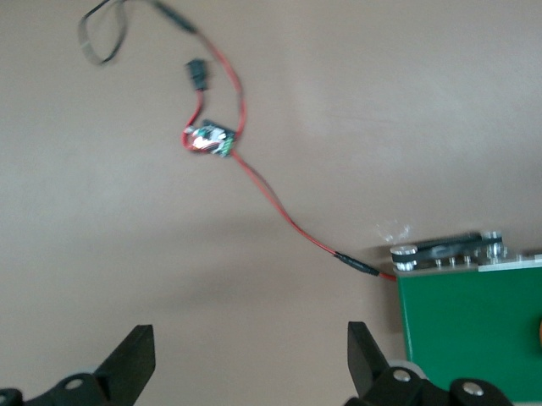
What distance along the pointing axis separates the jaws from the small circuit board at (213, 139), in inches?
10.6

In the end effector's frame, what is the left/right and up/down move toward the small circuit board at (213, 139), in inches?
2.6 to the left; 5.0 up

